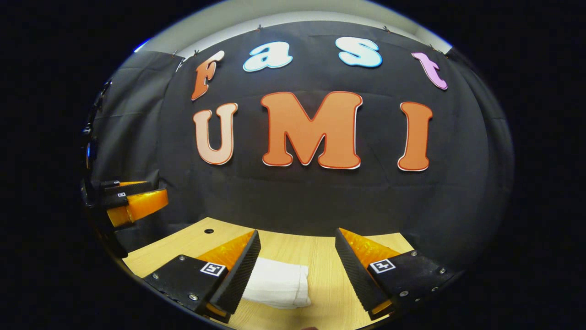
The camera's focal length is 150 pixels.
i need the depth for point (228,174)
Round it. Tell me briefly.
Answer: Approximately 63 centimeters.
Under 100 centimeters from the camera, point (245,121)? Reply YES or NO.
Answer: YES
Estimate how far from the lens point (360,104) is. Round it. Tell me briefly.
Answer: Its depth is about 43 centimeters.
Which of point (326,145) and point (210,185) is the camera farther from? Tell me briefly.
Answer: Point (210,185), I'd say.
So how far away from us is point (263,272) in this picture? Round it. Tell me briefly.
Answer: Looks like 37 centimeters.
Give an estimate of the distance between point (360,104) and point (415,135). Round it. Tell me briefly.
Answer: It's about 26 centimeters.
